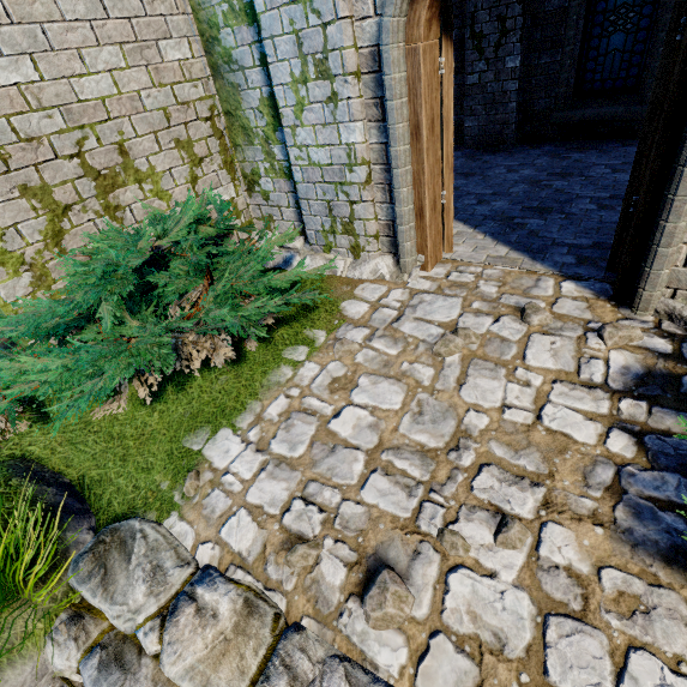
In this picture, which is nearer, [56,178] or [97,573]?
[97,573]

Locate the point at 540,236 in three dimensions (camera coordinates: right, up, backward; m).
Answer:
(2.26, 1.23, -4.36)

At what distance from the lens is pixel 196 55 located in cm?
413

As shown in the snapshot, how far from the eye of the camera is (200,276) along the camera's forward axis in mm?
3494

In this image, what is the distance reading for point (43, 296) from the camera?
3.57 metres

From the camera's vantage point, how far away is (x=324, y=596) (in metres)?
2.20

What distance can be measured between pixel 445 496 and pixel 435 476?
0.48 ft

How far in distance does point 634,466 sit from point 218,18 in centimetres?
529

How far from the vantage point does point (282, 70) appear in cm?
354

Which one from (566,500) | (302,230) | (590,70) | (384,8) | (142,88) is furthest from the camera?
(590,70)

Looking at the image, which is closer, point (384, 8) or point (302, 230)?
point (384, 8)

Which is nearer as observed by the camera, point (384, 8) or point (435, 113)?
point (384, 8)

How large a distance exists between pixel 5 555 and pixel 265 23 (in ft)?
15.0

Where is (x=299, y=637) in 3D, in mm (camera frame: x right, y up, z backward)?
(-236, -1561, -2110)

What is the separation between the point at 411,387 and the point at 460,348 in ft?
1.79

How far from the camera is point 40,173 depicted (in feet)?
10.9

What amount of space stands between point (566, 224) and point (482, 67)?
4.61 m

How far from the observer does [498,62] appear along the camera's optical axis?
22.6 feet

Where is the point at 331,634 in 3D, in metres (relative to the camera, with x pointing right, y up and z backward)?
(-0.06, -1.54, -2.09)

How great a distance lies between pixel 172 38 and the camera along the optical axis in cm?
389

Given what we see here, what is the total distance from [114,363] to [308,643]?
2.02 metres

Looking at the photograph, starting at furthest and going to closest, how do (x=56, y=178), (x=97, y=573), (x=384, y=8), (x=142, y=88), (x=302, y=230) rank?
(x=302, y=230)
(x=142, y=88)
(x=56, y=178)
(x=384, y=8)
(x=97, y=573)

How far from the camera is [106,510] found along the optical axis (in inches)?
119
